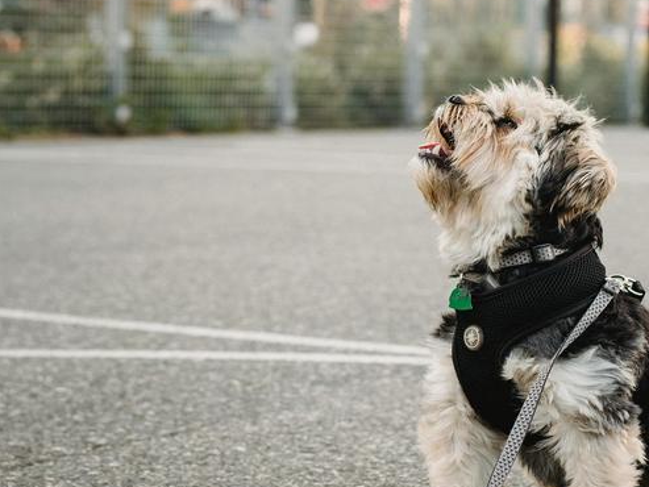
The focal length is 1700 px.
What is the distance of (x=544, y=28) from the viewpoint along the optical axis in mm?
22816

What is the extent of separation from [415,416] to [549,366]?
1480 millimetres

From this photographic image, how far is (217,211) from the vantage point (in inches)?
391

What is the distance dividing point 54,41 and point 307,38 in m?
3.48

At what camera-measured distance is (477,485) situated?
348cm

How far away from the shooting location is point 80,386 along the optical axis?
16.5 feet

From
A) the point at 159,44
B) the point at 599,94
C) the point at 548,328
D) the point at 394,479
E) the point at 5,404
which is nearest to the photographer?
the point at 548,328

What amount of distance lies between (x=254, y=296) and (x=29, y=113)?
1020 cm

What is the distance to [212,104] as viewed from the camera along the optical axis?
1818cm

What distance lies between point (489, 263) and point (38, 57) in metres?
13.7

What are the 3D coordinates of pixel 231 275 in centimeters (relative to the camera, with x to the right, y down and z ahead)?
(-40, 14, 737)

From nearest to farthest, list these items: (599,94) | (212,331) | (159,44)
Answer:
1. (212,331)
2. (159,44)
3. (599,94)

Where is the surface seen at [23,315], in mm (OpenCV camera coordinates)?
(-1105, 263, 6260)

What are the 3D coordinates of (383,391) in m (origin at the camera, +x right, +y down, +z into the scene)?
(0.17, 0.43, 4.99)

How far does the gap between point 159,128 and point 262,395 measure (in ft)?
42.1

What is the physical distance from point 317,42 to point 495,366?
1620cm

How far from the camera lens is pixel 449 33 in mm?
21042

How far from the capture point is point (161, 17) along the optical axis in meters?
17.7

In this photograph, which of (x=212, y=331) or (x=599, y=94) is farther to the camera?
(x=599, y=94)

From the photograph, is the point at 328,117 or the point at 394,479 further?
the point at 328,117

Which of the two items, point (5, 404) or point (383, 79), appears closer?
point (5, 404)

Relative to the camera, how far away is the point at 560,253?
132 inches

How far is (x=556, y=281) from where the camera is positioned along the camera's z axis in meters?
3.30
